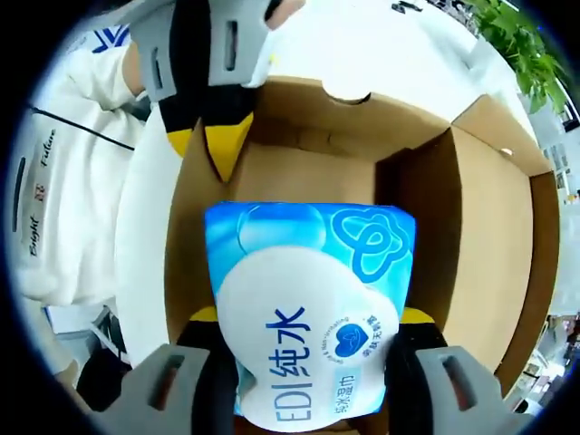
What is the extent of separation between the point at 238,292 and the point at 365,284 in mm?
48

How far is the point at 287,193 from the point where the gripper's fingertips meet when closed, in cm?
9.3

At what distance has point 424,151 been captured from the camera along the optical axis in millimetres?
119

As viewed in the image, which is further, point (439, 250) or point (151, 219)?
point (151, 219)

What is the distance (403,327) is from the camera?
71mm

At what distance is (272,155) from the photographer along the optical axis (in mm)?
169

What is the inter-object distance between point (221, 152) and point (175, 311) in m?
0.092

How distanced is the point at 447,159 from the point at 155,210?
26.7 centimetres

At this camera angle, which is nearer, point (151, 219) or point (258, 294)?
point (258, 294)

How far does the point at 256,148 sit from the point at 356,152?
93 millimetres

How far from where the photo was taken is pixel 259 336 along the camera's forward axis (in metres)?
0.058

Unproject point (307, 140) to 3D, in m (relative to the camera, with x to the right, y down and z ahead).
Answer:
(0.001, -0.066, 0.149)

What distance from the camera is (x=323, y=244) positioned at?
0.073 metres

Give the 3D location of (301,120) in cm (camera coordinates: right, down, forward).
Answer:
(-0.3, -7.0, 12.0)

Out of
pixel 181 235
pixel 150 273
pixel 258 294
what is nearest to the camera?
pixel 258 294

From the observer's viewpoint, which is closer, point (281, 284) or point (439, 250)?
point (281, 284)

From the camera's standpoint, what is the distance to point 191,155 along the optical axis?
8.1cm

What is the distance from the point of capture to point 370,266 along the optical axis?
2.83 inches

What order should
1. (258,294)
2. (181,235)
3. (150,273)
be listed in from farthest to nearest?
(150,273) → (181,235) → (258,294)

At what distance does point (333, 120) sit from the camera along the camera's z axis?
0.372ft

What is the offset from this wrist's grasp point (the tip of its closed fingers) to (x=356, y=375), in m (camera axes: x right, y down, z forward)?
(0.011, 0.012, -0.067)

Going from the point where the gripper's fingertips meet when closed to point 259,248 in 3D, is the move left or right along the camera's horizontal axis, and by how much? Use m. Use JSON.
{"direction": "left", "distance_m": 0.029}

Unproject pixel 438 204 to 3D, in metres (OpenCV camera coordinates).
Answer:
(0.088, -0.011, 0.105)

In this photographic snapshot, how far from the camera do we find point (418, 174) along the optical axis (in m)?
0.129

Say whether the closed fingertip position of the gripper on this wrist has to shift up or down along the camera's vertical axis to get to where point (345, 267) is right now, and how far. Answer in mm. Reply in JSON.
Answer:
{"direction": "up", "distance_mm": 38}

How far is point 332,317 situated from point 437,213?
0.319 ft

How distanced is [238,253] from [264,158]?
0.122 metres
